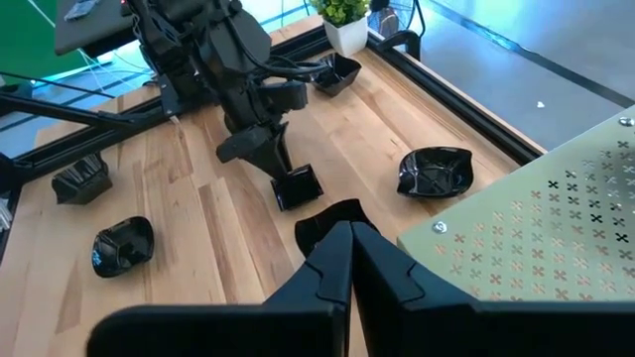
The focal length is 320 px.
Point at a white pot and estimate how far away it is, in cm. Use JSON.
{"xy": [347, 36], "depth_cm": 62.6}
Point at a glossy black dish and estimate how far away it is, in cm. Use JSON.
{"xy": [435, 168], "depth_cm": 42.1}
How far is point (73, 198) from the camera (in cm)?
52.5
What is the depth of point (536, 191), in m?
0.225
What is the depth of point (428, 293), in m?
0.061
